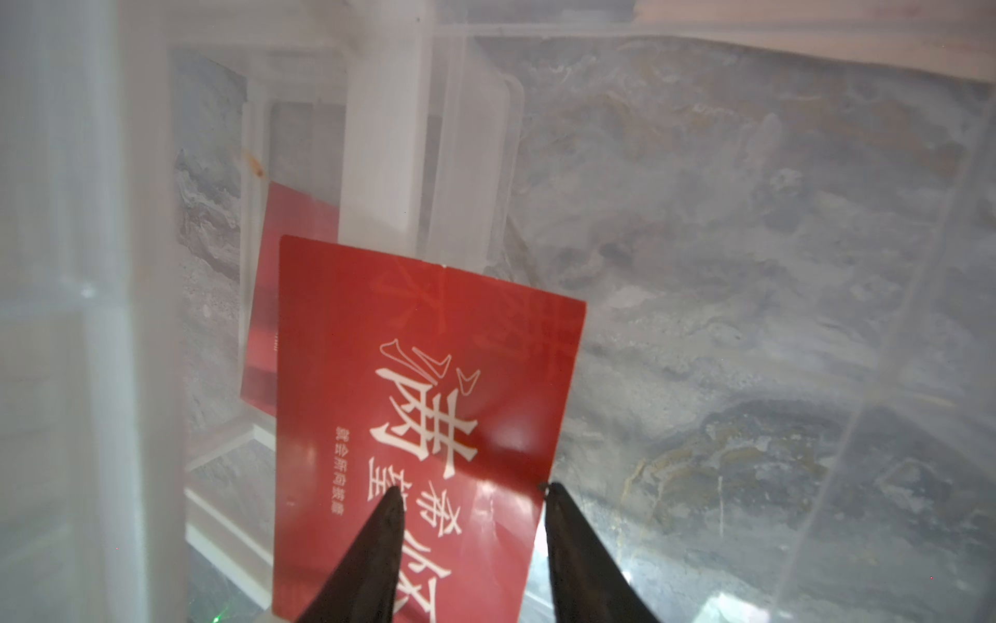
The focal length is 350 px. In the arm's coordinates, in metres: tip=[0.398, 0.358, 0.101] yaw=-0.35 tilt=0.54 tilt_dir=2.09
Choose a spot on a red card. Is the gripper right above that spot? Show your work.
Red card: pixel (427, 355)
Spot straight below the gripper: (488, 493)
Error right in the picture: about -0.019 m
Error up in the picture: about 0.037 m
Picture right, in the arm's axes = (cos(yaw), sin(yaw)) = (cos(-0.35), sin(-0.35)) = (0.939, -0.343)
Picture up, in the arm's axes = (-sin(yaw), cos(yaw)) = (0.343, 0.939)
Move = error right * picture right + error up * picture up = -0.019 * (0.939, -0.343) + 0.037 * (0.343, 0.939) = (-0.005, 0.041) m
New position = tip + move = (0.398, 0.358) + (-0.005, 0.041) = (0.393, 0.399) m
Length of the move = sqrt((-0.005)^2 + 0.041^2) = 0.041 m
Lined up (within 0.02 m)? 0.041 >= 0.02, so no
